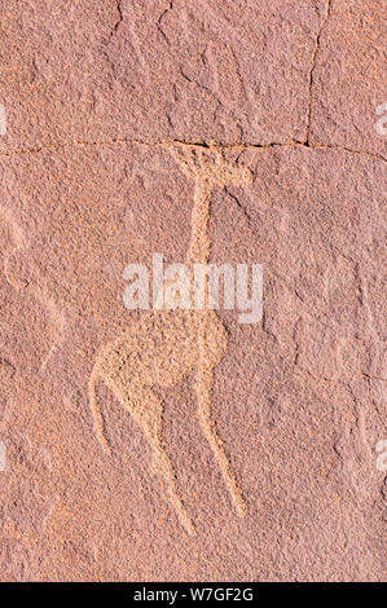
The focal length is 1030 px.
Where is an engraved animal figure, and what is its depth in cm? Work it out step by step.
Pixel: (175, 343)
Opposite edges: (183, 525), (202, 149)
Size in the image = sqrt((202 - 183)**2 + (525 - 149)**2) = 376 px
Actual size ~ 38.0 cm
Distance from the camera = focal length * actual size / size in the image = 1030 * 38.0 / 376 = 104.1 cm
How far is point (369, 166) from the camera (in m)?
1.048
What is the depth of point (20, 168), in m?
1.042
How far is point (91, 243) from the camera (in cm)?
103.7
